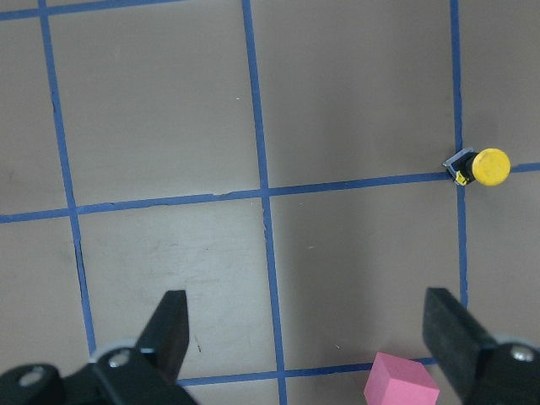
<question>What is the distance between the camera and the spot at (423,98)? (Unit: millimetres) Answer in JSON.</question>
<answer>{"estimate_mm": 469}</answer>
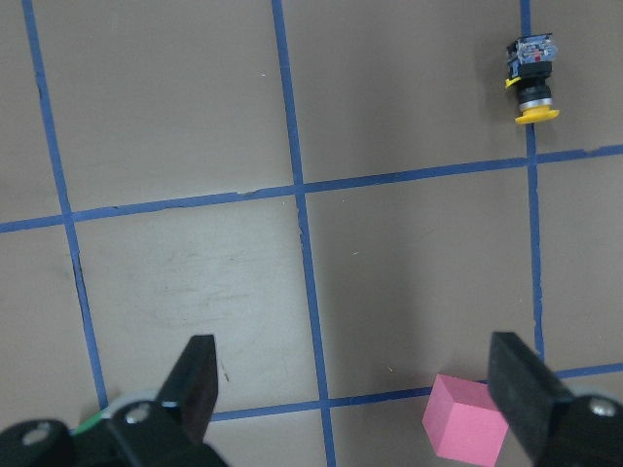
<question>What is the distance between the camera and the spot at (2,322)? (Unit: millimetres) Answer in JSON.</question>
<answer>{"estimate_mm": 479}</answer>
